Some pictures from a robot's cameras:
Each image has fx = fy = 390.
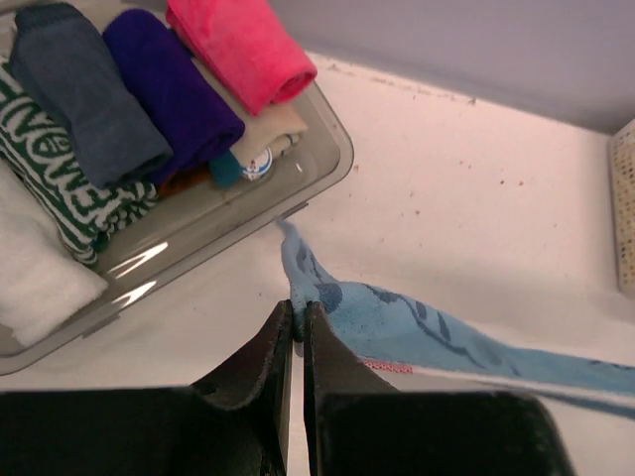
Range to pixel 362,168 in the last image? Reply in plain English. It's about 54.0 centimeters away.
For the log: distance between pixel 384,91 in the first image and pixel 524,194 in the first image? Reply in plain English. It's about 27.4 centimeters.
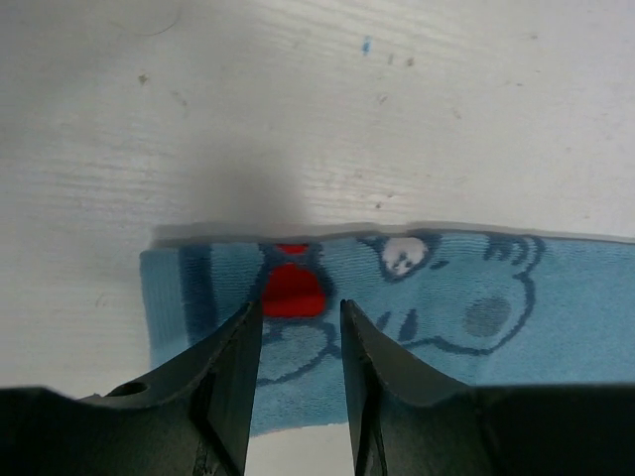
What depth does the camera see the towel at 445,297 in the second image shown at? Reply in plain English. About 19.5 centimeters from the camera.
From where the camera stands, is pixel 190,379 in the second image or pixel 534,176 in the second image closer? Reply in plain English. The closer one is pixel 190,379 in the second image.
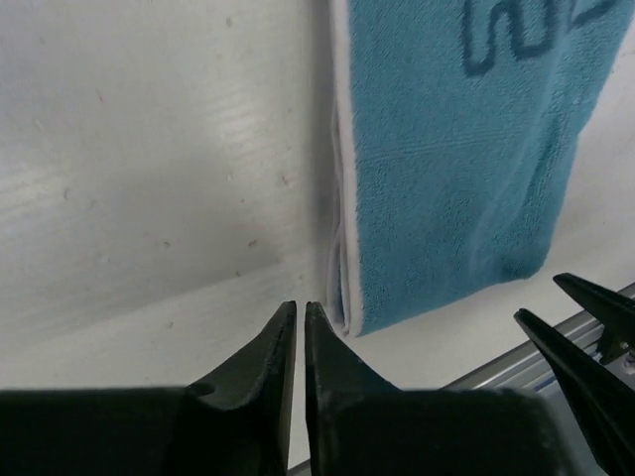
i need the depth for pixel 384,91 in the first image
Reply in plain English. 57.0 centimeters, roughly.
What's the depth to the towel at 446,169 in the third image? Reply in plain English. Around 15.3 centimeters.
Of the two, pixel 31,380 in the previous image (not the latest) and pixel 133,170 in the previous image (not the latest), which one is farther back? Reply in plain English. Pixel 31,380 in the previous image (not the latest) is further away.
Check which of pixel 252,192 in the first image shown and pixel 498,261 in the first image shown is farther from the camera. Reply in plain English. Pixel 498,261 in the first image shown sits farther back.
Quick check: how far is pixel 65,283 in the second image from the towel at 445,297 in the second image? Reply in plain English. Approximately 17.1 centimeters.
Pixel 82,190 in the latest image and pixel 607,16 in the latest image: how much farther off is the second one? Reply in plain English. Around 2.5 centimeters, I think.
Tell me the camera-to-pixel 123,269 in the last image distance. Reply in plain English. Estimated at 14.2 centimeters.
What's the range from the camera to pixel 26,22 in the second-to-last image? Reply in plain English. Roughly 11.5 centimeters from the viewpoint.
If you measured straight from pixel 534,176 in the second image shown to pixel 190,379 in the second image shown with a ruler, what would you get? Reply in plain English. ~17.3 centimeters
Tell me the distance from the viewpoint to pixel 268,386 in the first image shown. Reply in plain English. Pixel 268,386 in the first image shown sits about 7.3 centimeters away.
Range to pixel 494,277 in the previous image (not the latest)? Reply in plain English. Looks like 19.6 centimeters.
